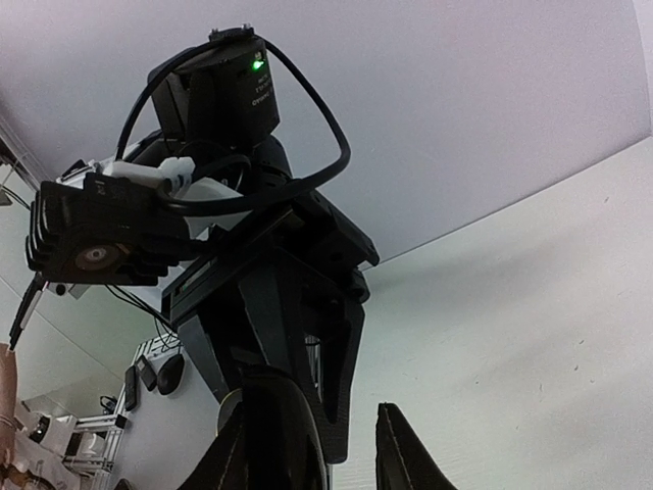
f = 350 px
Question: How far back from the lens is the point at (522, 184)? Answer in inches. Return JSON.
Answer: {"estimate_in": 20.7}

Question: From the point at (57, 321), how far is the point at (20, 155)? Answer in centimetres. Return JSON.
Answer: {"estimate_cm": 125.9}

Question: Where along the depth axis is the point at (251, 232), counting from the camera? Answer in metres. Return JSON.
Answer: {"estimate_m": 0.147}

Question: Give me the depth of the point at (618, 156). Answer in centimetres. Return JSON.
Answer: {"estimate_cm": 45.9}

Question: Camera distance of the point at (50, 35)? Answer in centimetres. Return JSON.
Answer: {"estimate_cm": 36.9}

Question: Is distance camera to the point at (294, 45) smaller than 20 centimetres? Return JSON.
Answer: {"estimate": false}

